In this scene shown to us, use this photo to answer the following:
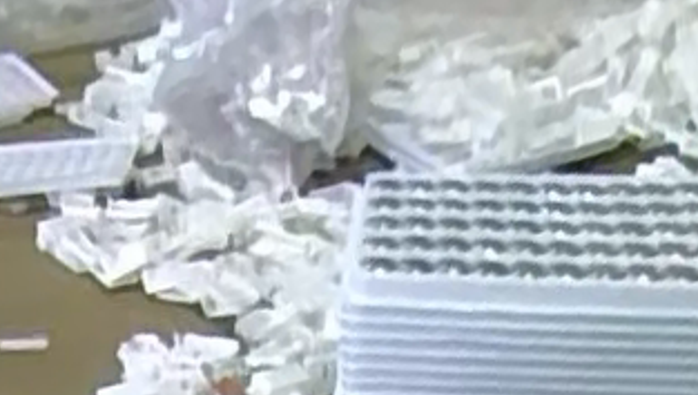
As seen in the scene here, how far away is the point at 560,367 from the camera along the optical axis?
45.9 centimetres

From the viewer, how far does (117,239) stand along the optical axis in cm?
73.2

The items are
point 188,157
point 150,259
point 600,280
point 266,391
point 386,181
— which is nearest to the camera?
point 600,280

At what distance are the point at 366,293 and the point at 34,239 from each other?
334 millimetres

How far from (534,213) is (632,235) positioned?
0.114 feet

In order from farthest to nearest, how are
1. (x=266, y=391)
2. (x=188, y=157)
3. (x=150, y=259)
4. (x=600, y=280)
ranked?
(x=188, y=157)
(x=150, y=259)
(x=266, y=391)
(x=600, y=280)

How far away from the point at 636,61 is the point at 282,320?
36.0 cm

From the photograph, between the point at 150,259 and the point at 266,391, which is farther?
the point at 150,259

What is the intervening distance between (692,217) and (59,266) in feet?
1.141

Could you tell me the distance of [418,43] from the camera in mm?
904

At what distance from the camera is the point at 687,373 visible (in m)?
0.456

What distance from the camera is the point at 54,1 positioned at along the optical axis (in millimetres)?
1073

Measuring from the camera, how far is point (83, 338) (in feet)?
2.160

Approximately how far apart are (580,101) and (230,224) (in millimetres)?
236

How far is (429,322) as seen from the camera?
17.82 inches

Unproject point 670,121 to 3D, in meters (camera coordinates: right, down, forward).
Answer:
(0.184, -0.043, 0.843)

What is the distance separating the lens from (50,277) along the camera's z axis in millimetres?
707

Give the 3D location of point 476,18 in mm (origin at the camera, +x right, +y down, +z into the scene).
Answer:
(79, -112, 908)

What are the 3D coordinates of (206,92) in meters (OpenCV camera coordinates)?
(-0.082, -0.061, 0.813)

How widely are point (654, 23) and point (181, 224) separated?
35.2cm

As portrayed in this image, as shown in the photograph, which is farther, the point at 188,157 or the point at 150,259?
the point at 188,157

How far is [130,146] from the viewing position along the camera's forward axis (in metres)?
0.847

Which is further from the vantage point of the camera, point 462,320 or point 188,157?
point 188,157
